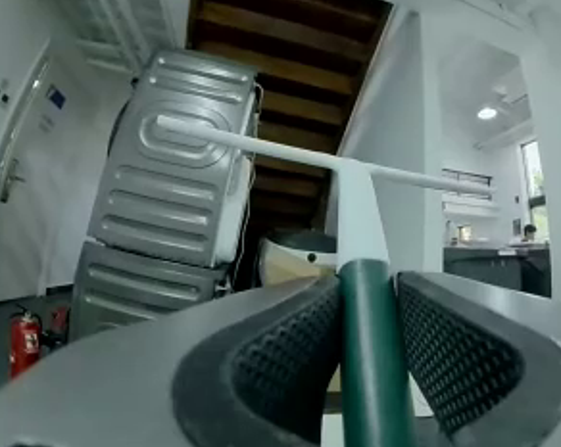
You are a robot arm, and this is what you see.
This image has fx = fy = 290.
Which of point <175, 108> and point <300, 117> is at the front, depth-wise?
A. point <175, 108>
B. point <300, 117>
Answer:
A. point <175, 108>
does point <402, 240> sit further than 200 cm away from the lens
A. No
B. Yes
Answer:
A. No
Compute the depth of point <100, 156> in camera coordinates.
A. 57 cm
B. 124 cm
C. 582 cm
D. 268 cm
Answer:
D. 268 cm
